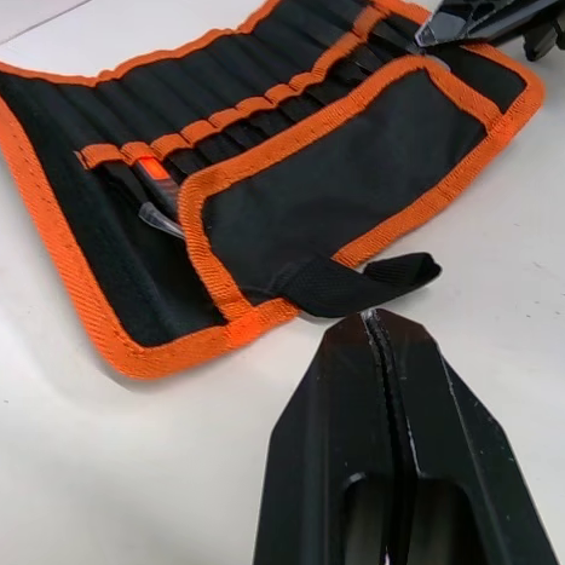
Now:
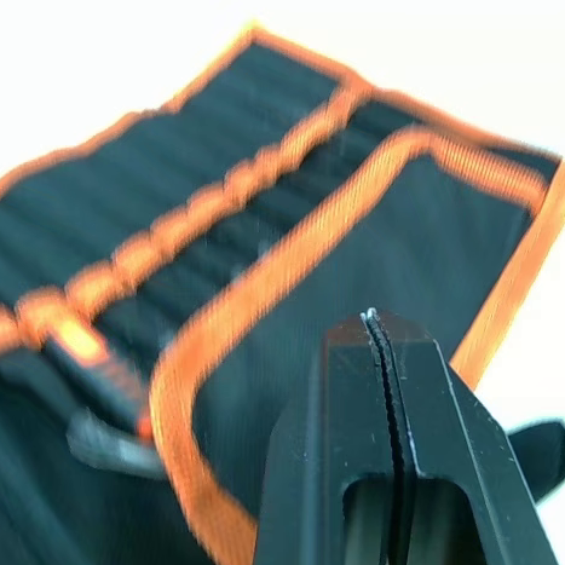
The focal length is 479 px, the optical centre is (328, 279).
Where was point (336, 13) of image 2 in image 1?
out of view
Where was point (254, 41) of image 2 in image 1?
out of view
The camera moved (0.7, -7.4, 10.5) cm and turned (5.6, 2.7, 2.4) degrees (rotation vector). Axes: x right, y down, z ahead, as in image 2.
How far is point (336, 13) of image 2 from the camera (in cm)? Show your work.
Same point in image 1: out of view, so can't triangulate
Depth by eye ≈ 26.7 cm
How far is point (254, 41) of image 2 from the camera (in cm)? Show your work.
Same point in image 1: out of view, so can't triangulate
Depth by eye ≈ 23.3 cm
